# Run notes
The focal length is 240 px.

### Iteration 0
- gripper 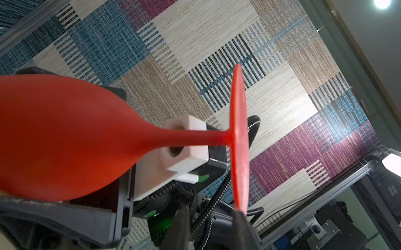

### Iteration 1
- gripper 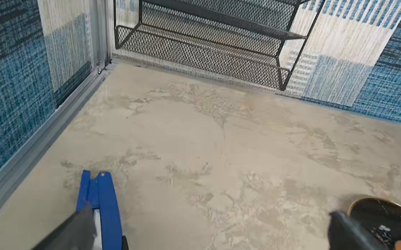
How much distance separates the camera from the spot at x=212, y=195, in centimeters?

36.1 cm.

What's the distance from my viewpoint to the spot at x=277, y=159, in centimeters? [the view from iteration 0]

86.7 cm.

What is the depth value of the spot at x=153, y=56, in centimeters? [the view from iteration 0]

79.7 cm.

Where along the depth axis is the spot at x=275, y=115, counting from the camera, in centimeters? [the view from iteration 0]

82.8 cm.

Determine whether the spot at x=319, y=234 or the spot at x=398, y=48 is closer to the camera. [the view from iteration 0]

The spot at x=319, y=234.

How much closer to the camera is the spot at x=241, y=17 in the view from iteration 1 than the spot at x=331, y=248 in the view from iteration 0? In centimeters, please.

32.1 cm.

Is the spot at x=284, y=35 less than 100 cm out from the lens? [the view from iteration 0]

Yep.

